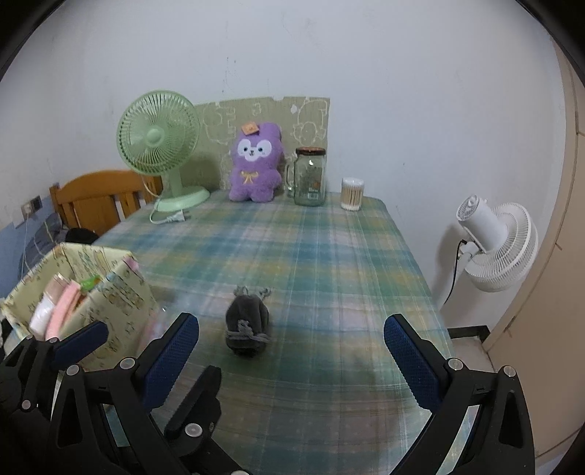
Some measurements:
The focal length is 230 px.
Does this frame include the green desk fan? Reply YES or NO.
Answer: YES.
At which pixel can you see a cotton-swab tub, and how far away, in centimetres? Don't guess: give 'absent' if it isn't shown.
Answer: (352,194), 52 cm
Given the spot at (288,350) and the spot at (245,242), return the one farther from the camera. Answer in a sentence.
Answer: The spot at (245,242) is the farther one.
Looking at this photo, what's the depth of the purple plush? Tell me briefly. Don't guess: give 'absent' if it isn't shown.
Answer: 53 cm, roughly.
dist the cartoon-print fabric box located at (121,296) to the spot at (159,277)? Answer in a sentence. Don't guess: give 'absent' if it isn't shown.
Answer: My estimate is 15 cm.
